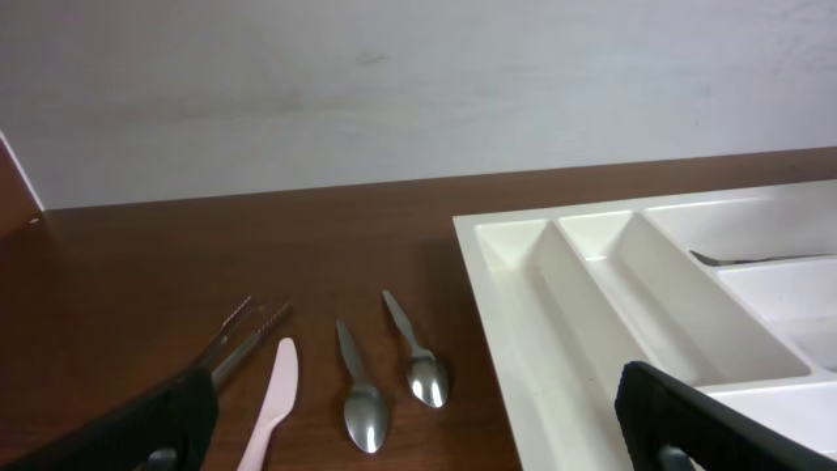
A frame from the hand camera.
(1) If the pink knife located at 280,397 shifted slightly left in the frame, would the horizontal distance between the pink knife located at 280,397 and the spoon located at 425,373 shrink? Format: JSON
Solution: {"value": "no"}
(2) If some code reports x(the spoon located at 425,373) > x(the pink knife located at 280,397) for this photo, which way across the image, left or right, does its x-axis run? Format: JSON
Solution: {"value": "right"}
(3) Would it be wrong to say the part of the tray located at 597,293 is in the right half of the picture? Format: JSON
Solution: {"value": "no"}
